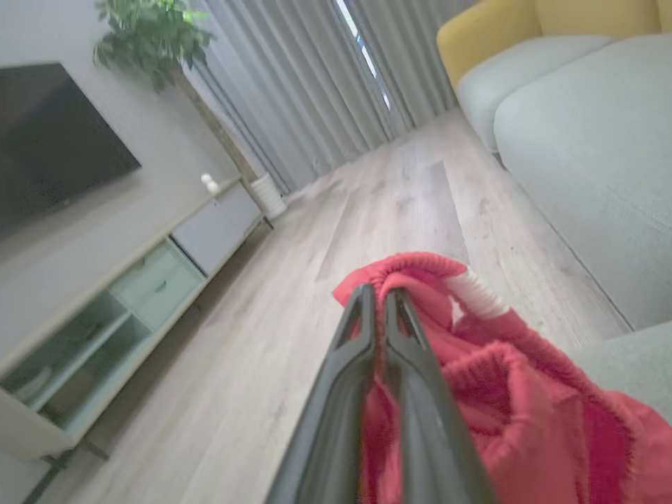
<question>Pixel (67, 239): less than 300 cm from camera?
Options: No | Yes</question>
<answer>Yes</answer>
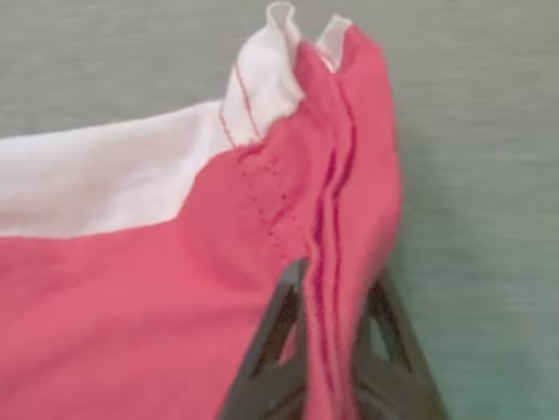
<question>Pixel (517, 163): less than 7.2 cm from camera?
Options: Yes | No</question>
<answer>No</answer>
